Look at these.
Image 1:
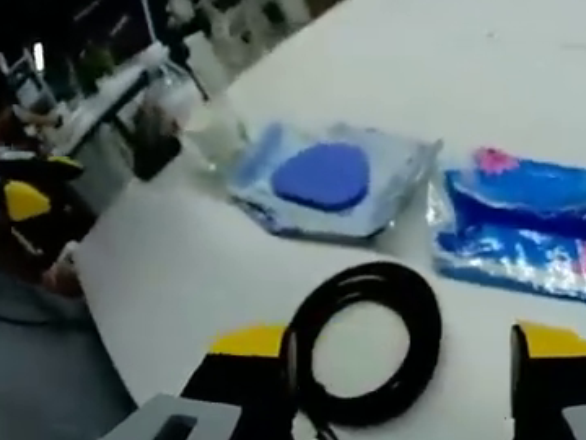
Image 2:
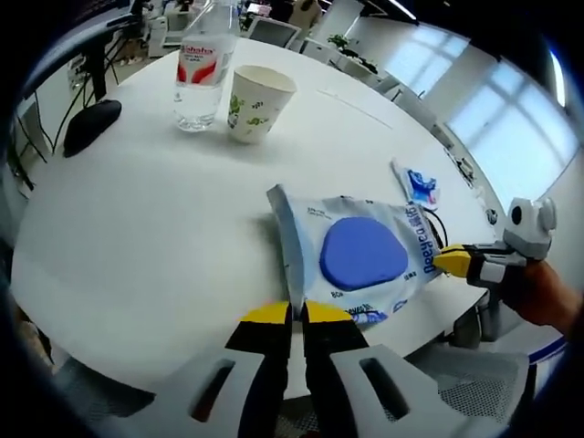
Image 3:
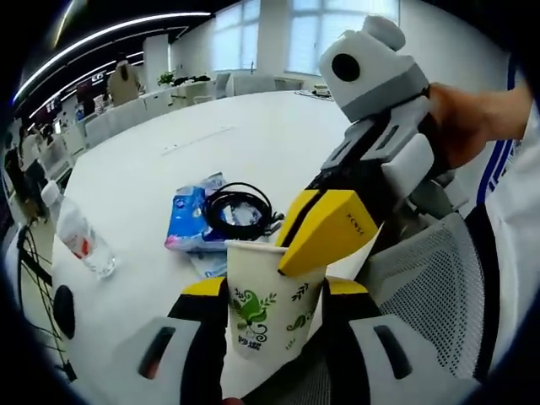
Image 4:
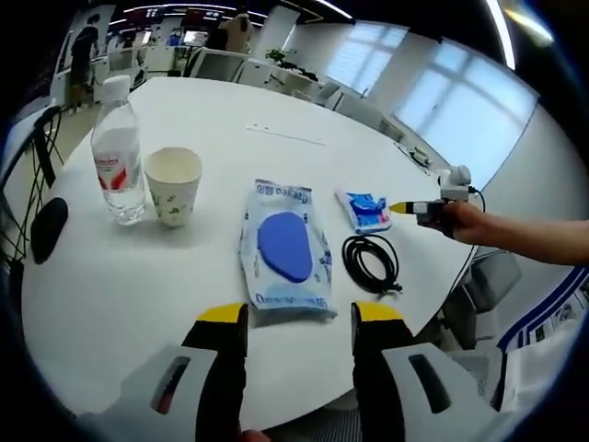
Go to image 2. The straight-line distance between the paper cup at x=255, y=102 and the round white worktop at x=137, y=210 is 146 mm.
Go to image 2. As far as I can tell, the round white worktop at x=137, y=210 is 120 mm from the camera.
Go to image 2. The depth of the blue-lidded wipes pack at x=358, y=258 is 159 mm.
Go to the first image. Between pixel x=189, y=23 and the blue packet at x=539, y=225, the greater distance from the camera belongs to pixel x=189, y=23.
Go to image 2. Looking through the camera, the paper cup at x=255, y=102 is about 159 mm away.
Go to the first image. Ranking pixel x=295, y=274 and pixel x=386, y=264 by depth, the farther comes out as pixel x=295, y=274.
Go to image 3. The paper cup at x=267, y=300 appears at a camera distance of 85 mm.
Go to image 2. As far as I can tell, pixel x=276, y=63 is 462 mm from the camera.
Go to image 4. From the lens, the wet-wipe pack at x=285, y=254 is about 243 mm away.
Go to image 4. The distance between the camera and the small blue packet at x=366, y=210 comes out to 378 mm.
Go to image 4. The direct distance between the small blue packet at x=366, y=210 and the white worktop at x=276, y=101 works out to 684 mm.
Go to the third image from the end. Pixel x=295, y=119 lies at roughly 285 mm from the camera.
